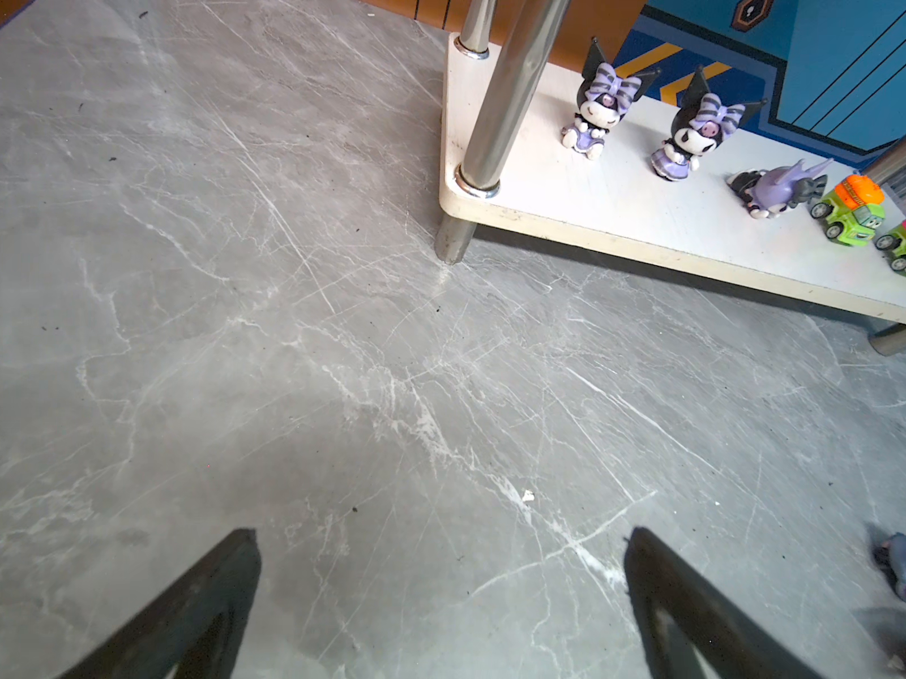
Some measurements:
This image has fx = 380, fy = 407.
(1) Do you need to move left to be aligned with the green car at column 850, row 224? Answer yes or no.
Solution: No
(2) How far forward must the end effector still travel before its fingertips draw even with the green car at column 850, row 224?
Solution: ~258 mm
